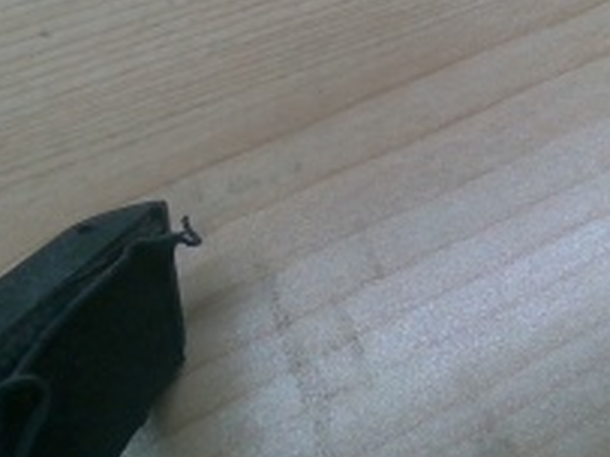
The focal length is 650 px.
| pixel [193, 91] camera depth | 0.12 metres |
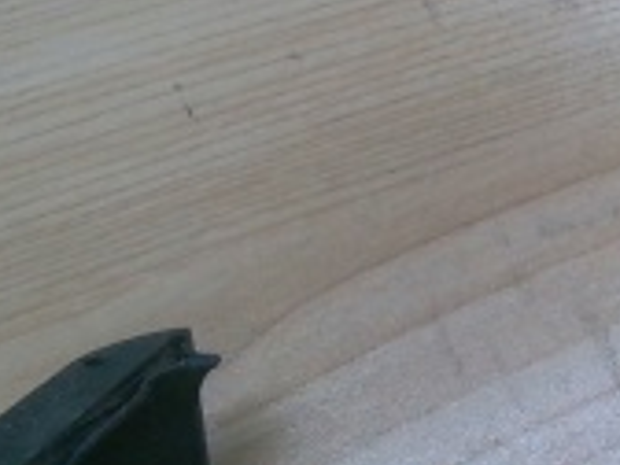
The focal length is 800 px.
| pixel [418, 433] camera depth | 0.10 metres |
